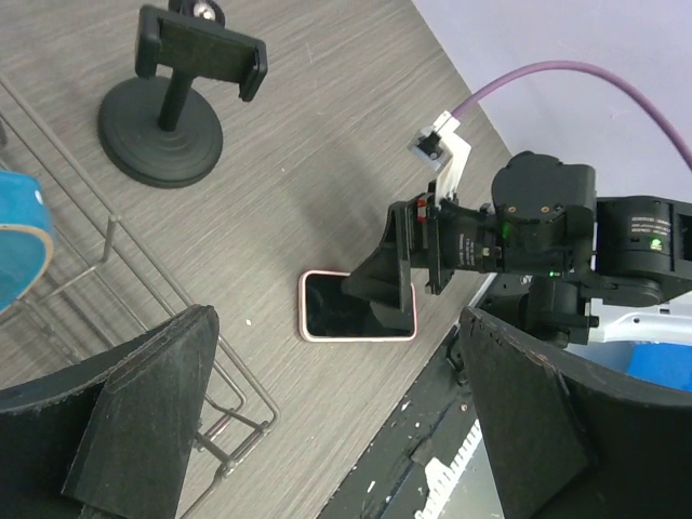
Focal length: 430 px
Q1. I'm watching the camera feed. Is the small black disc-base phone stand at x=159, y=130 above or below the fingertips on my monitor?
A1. Above

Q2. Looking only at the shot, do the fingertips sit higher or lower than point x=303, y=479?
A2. Higher

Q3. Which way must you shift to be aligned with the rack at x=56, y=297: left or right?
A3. Left

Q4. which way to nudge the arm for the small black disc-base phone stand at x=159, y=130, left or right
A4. Left

